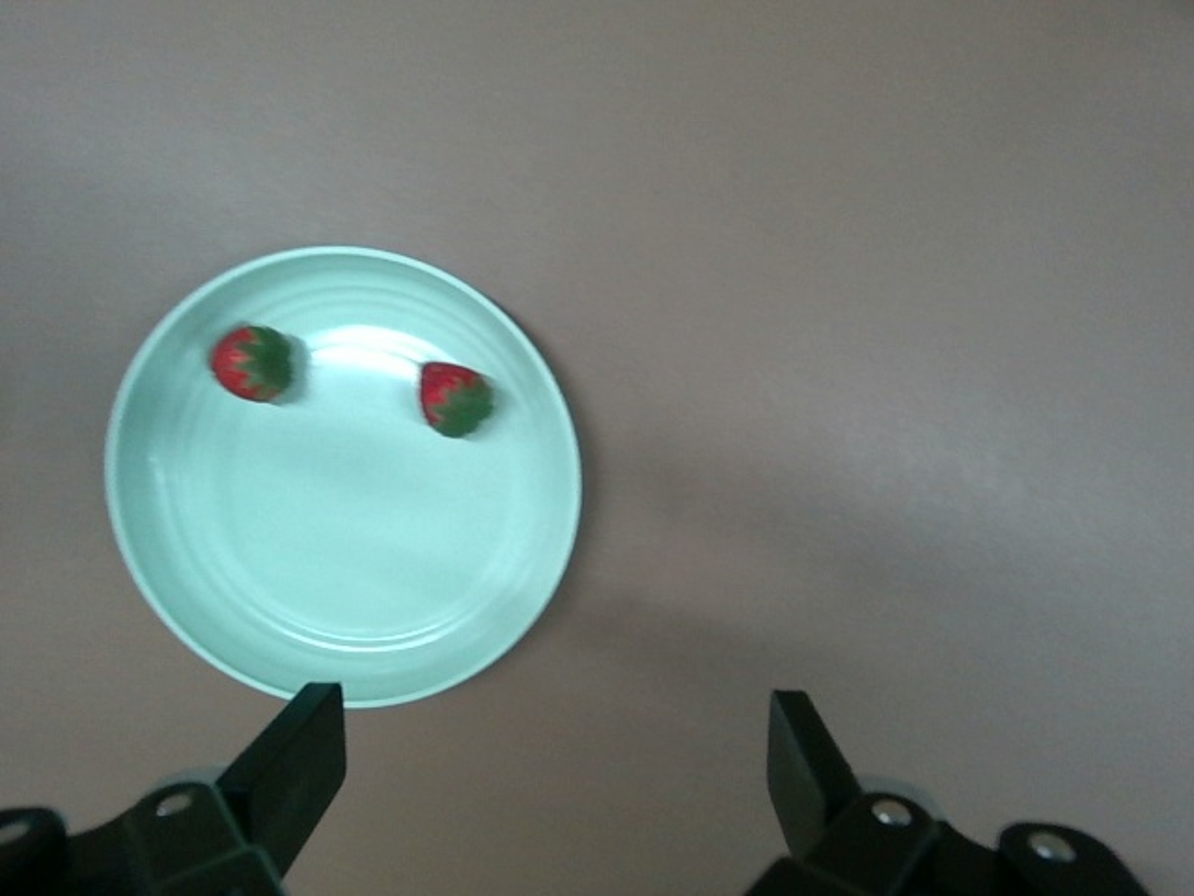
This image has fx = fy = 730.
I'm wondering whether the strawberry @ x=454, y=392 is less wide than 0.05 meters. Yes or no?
Yes

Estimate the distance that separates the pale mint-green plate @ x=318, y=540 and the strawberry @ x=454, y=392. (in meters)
0.101 meters

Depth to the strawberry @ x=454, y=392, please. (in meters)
0.298 meters

